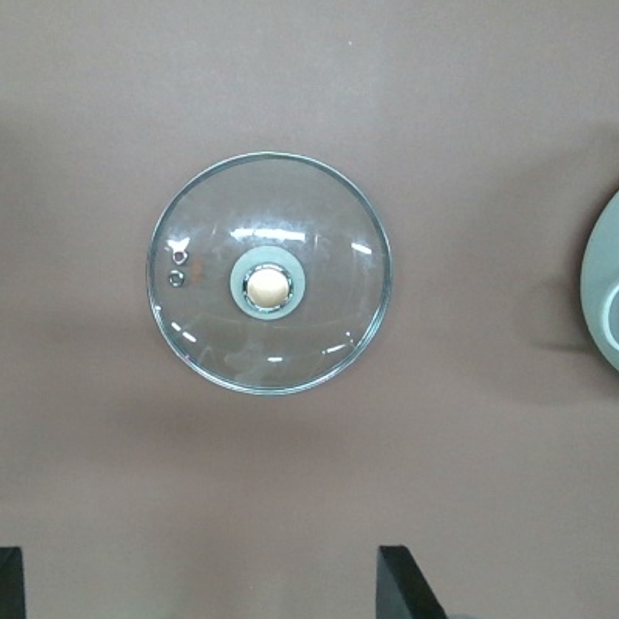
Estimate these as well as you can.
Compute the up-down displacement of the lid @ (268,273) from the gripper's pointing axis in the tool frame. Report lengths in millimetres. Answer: up 83
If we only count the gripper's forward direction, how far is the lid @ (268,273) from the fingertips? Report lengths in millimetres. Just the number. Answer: 405
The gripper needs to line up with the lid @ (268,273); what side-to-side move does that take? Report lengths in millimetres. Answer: right 36
